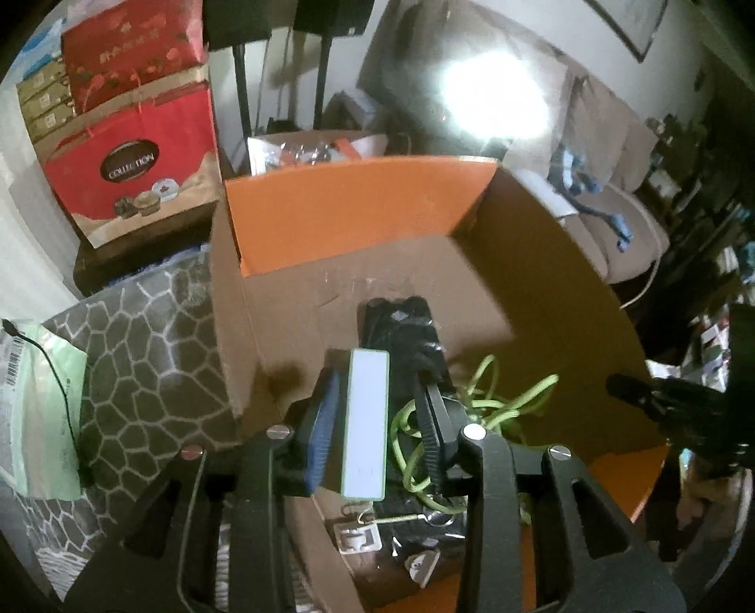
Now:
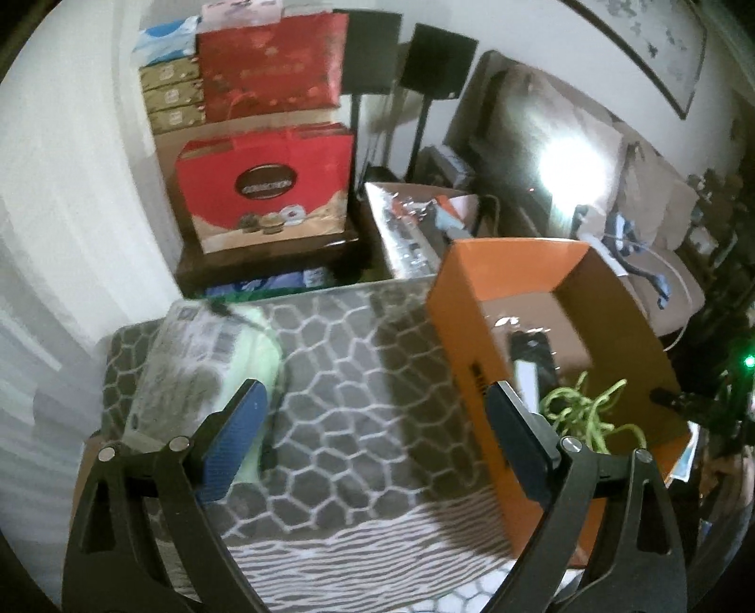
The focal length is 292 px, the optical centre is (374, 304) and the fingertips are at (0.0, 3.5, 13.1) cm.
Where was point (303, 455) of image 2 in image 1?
[113, 474]
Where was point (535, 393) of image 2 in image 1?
[382, 401]
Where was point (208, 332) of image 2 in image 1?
[6, 351]
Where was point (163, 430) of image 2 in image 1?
out of view
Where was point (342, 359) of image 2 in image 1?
[138, 360]
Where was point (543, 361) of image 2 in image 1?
[418, 342]
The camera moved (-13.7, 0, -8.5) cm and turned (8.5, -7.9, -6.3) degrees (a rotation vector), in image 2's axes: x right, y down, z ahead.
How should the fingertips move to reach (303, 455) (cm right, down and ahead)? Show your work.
Match in image 1: (113, 474)
Lens distortion: too large to triangulate
Depth by eye ≈ 21.6 cm
Right of the camera ≈ -6.0 cm
Down from the camera ≈ 12.7 cm
Offset = (right, down, depth) - fingertips = (-6.0, 12.7, 21.6) - (0.0, 3.5, 13.1) = (-6.0, 9.2, 8.5) cm
Is that point where the fingertips would close? no
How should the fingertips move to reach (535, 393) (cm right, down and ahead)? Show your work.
Match in image 1: (382, 401)
Lens distortion: too large to triangulate
Depth by eye ≈ 24.6 cm
Right of the camera ≈ 15.8 cm
Down from the camera ≈ 8.8 cm
Offset = (right, down, depth) - fingertips = (15.8, 8.8, 24.6) - (0.0, 3.5, 13.1) = (15.8, 5.3, 11.5) cm
Is that point where the fingertips would close? no
